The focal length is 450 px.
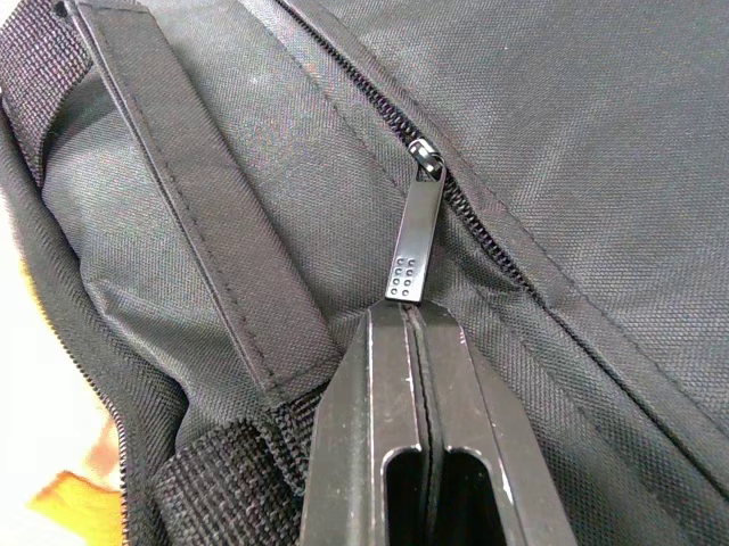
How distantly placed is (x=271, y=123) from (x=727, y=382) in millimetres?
114

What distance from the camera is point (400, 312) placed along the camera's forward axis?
0.080 metres

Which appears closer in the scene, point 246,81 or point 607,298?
point 607,298

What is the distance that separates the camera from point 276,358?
8.5 cm

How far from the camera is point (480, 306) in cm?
9.7

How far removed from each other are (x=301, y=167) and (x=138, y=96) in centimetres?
4.5

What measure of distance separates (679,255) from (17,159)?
0.175 m

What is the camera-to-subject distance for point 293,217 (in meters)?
0.108

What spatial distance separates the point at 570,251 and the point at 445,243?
0.088ft

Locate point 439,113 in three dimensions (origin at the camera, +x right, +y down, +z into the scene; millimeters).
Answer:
(19, -40, 112)

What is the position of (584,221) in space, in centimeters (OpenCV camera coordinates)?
(4.9, -1.1, 9.8)

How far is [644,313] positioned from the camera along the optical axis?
3.43 inches

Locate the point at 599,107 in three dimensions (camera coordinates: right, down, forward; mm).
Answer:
(58, -40, 108)

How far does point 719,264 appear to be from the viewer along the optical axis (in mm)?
89

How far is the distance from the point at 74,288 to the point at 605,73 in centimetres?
14.4

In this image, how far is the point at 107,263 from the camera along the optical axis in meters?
0.108

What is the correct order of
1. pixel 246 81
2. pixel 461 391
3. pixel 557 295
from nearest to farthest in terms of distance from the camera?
pixel 461 391, pixel 557 295, pixel 246 81

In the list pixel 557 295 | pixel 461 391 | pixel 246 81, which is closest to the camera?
pixel 461 391

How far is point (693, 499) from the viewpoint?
7.3cm

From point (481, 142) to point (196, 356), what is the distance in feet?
0.267

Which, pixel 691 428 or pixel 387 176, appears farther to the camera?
pixel 387 176

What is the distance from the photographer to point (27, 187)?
0.129 meters

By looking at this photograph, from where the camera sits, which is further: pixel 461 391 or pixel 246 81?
pixel 246 81
